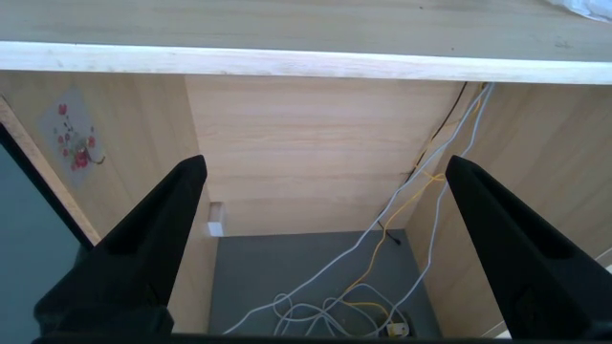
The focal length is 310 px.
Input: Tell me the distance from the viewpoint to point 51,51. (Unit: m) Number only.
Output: 0.180
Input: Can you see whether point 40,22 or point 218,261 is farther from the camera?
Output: point 218,261
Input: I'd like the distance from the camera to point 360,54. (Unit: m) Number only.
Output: 0.195
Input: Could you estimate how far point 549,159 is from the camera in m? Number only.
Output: 0.648
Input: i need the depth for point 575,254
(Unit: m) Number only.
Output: 0.085
